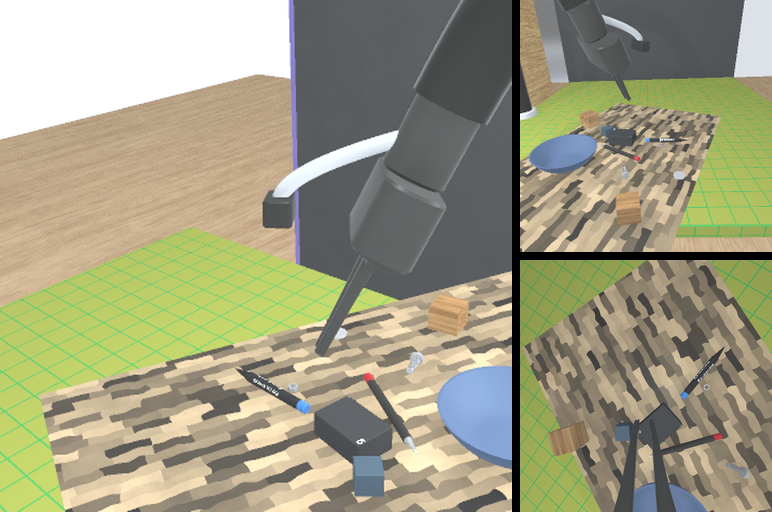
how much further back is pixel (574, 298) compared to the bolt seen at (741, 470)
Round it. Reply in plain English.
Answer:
5 cm behind.
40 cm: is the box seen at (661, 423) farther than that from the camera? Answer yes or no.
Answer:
no
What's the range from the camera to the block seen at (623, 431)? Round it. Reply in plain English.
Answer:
Depth: 21 cm.
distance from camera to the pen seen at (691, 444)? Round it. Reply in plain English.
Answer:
Somewhere near 21 cm.
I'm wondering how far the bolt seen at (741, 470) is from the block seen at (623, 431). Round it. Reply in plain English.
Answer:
approx 20 cm
